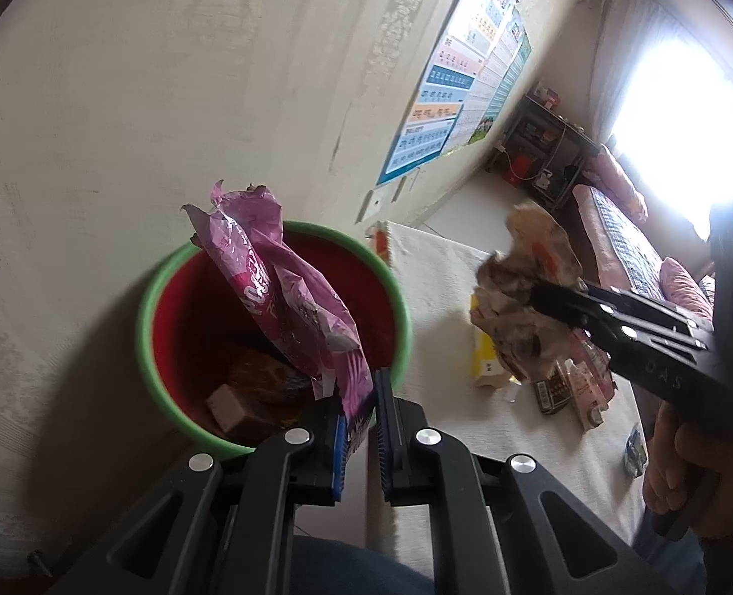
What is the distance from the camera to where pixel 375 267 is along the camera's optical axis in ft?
0.992

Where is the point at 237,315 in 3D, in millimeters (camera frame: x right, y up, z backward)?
(-170, -23, -383)

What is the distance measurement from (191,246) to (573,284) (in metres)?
0.321

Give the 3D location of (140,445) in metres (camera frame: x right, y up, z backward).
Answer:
(-0.386, -0.251, -0.375)

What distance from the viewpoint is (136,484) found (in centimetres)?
40.8

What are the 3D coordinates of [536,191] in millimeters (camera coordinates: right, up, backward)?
(1388, 869, -2126)

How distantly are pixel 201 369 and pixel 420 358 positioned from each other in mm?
264

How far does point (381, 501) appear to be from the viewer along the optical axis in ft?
0.715

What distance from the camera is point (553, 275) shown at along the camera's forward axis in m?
0.154

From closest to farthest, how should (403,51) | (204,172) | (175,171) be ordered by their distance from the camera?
(175,171)
(204,172)
(403,51)

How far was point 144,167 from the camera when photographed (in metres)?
0.174

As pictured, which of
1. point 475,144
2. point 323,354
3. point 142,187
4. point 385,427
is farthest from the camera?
point 475,144

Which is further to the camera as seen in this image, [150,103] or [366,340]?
[366,340]

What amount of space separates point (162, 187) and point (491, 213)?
5.833 feet

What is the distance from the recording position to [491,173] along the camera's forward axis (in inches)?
84.78

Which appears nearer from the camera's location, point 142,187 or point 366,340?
point 142,187

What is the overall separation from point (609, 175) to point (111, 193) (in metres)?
2.493

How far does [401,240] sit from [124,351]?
1.271ft

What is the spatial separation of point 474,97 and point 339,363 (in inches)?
39.35

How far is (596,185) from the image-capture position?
1.646 meters

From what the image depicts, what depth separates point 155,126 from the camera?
0.522 ft

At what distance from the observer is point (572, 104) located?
1.724 m

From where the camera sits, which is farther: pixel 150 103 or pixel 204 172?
pixel 204 172
